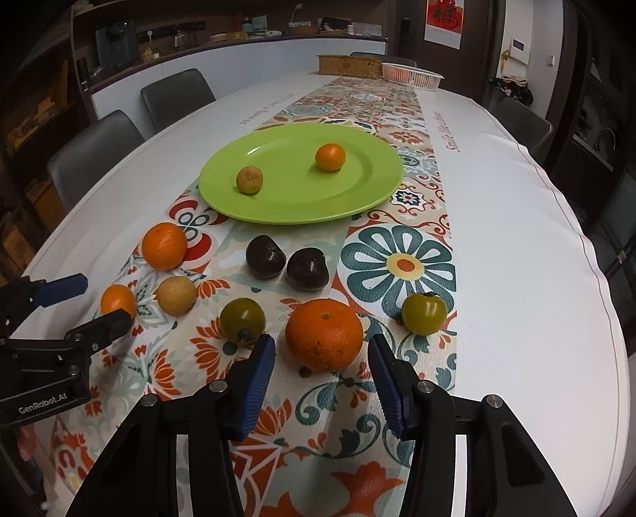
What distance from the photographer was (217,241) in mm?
196

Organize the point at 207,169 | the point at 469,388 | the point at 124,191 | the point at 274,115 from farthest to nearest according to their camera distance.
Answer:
the point at 274,115 → the point at 124,191 → the point at 207,169 → the point at 469,388

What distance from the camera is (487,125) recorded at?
0.48m

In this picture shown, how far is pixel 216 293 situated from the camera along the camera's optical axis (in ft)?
0.54

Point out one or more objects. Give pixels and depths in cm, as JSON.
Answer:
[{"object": "white counter", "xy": [516, 238], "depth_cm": 20.3}, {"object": "small orange mandarin", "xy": [329, 158], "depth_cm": 22.8}, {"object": "tan longan-like fruit", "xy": [175, 295], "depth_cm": 14.0}, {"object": "small tan-green round fruit", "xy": [250, 179], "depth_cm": 20.9}, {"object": "round green plastic plate", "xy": [357, 199], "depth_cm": 20.0}]

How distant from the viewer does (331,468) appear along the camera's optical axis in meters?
0.10

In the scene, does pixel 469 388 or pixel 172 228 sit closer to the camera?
pixel 469 388

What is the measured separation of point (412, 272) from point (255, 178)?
0.16 metres

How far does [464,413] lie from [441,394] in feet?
0.04

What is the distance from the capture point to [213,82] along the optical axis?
97.0cm

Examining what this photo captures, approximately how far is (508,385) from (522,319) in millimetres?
60

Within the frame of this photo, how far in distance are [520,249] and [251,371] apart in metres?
0.27

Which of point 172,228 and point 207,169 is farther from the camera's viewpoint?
point 207,169

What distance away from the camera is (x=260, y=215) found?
183 millimetres

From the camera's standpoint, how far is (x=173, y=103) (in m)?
0.74

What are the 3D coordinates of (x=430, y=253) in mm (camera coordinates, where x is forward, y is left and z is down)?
(187, -89, -16)

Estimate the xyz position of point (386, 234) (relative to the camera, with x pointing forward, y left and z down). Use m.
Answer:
(0.198, -0.054, -0.033)

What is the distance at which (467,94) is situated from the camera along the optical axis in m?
1.52
